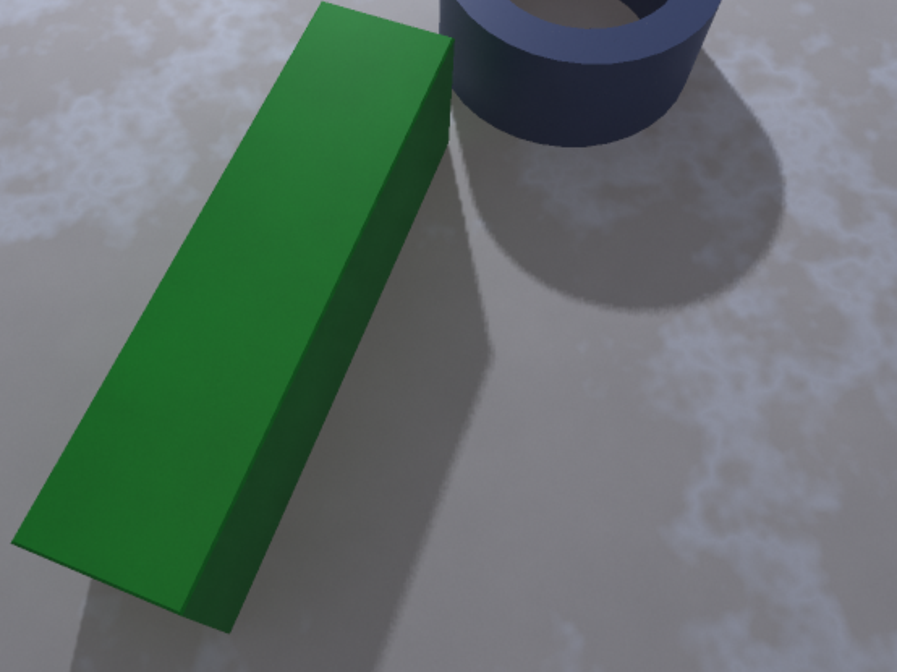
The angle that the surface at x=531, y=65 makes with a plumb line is 0 deg.
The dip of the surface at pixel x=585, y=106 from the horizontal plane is 90 deg.
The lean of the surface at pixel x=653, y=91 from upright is 0 deg.
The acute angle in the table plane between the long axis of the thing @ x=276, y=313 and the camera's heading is 15 deg.
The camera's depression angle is 66 deg.
